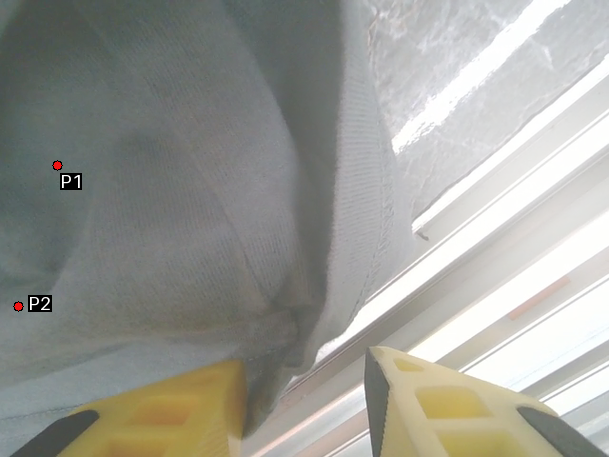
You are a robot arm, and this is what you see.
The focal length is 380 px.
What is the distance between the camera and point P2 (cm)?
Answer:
The camera is separated from point P2 by 9.1 centimetres.
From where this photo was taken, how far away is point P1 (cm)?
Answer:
From where the picture was taken, point P1 is about 8.6 centimetres away.
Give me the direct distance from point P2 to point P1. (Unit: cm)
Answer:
Going straight from point P2 to point P1 covers 3.7 centimetres.
